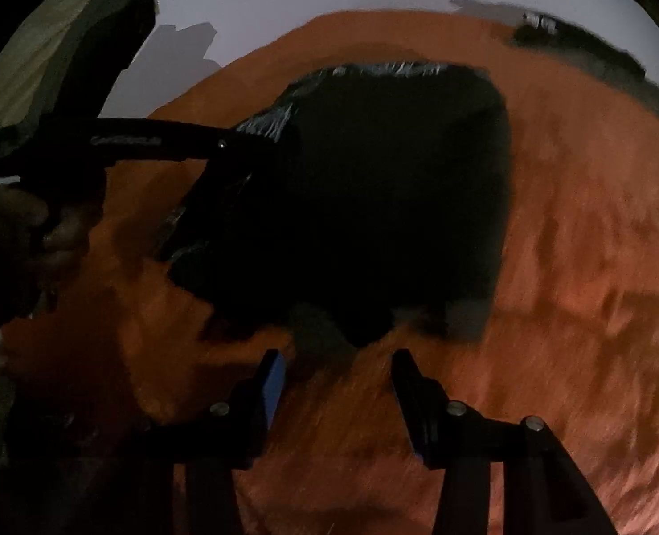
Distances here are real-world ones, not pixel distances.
Q: How far from the spot at (428,165) is the spot at (167,330)?
A: 21.7 centimetres
Q: From the camera, how far is the spot at (440,109)?
A: 18.1 centimetres
Q: Can you measure the spot at (440,109) to the spot at (470,328)?
A: 17.1 centimetres
Q: Let me know the depth of the spot at (428,165).
A: 15.5 centimetres
Q: Compute the depth difference, the spot at (167,330) minus the spot at (462,312).
A: 6.1 centimetres
Q: Looking at this photo, what's the depth of the spot at (316,315)?
A: 14.2 centimetres
Q: What is the Euclidean distance between the spot at (316,315) and the spot at (542,398)?
A: 12.7 centimetres
Q: What distance separates the spot at (542,398) from the camera?
A: 9.2 centimetres
